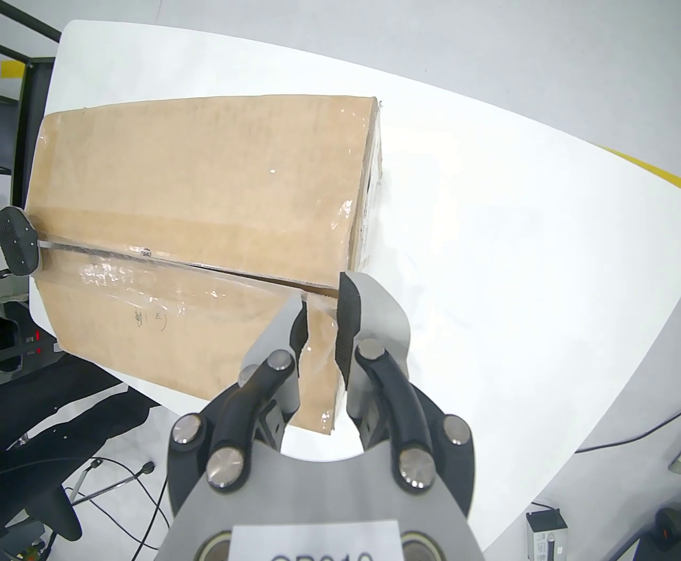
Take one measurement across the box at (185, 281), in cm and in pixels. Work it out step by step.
True span ≈ 24.2 cm
Endpoints: (166, 386), (220, 97)
Span in the image = √((220 − 166)² + (386 − 97)²) = 294 px
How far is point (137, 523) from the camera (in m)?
1.269
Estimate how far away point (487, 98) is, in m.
0.767
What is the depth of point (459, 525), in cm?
5.2
